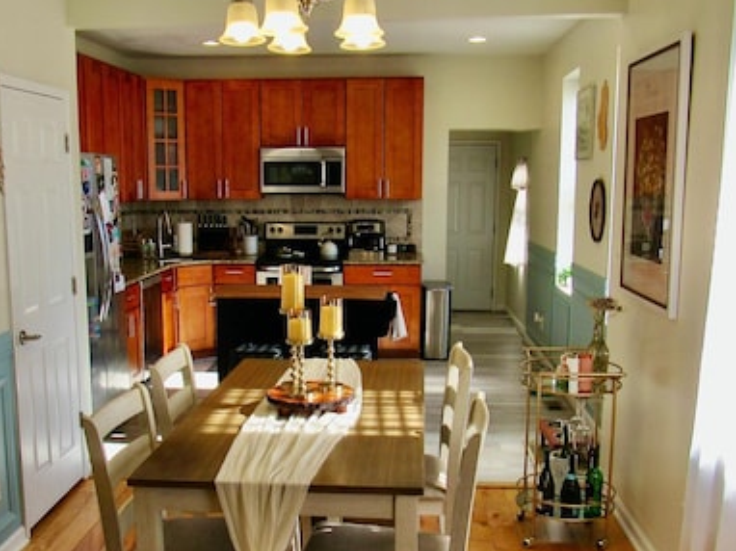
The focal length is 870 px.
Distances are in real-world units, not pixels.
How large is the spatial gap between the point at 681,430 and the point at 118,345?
362 centimetres

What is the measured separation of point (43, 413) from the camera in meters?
3.94

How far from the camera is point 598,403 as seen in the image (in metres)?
4.99

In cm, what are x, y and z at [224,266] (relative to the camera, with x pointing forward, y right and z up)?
(743, -123, 7)

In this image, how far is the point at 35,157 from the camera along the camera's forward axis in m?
3.93

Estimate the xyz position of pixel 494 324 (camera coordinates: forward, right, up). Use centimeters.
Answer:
(936, 133, -53)

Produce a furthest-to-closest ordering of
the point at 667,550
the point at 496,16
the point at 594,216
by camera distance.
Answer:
the point at 594,216
the point at 496,16
the point at 667,550

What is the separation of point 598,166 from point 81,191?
2.97 metres

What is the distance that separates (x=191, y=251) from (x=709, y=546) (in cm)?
581

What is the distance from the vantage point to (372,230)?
789 centimetres

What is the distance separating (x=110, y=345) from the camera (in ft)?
17.6

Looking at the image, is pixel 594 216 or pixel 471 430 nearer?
pixel 471 430

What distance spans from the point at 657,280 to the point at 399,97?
4.40 metres

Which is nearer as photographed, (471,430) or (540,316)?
(471,430)

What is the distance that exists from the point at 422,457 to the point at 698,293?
1304mm

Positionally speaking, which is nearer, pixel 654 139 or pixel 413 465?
pixel 413 465

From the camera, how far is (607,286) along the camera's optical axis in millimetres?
4522

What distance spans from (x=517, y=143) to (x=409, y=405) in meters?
7.14

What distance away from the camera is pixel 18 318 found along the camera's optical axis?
369cm

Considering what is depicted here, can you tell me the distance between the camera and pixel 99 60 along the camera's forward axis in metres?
6.45

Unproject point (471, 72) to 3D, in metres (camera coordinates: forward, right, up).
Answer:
(7.85, 0.89, 1.77)

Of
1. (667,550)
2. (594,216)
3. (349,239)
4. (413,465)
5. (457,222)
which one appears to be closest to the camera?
(413,465)

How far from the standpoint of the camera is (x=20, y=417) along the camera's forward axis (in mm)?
3684
